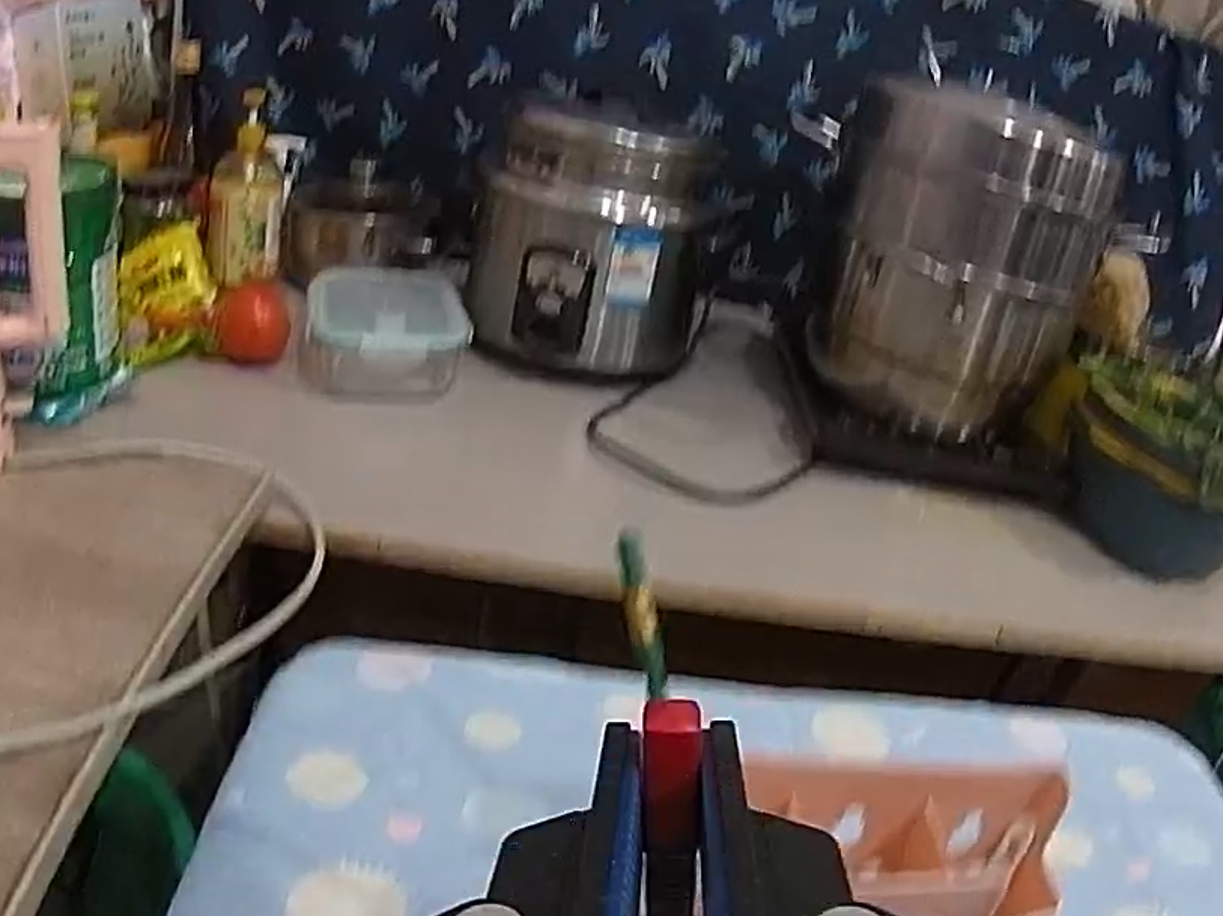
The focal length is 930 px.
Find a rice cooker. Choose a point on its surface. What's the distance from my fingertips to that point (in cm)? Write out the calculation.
Where the fingertips would meet: pixel (668, 747), depth ≈ 13.1 cm
Rice cooker: pixel (593, 262), depth ≈ 83.6 cm
Forward = object depth - fingertip depth = 83.6 - 13.1 = 70.5 cm
Right of the fingertips ≈ -7.1 cm
Down from the fingertips ≈ -26.0 cm
Straight-line distance = sqrt(forward^2 + right^2 + down^2) = sqrt(70.5^2 + (-7.1)^2 + (-26.0)^2) = 75.5 cm
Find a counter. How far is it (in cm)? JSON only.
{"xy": [518, 480], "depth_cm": 73.4}
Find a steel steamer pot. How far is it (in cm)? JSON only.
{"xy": [969, 269], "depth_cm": 76.7}
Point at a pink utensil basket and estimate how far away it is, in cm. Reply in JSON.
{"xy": [909, 834], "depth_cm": 38.5}
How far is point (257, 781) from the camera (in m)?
0.467
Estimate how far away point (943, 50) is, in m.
1.001
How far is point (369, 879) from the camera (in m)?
0.429
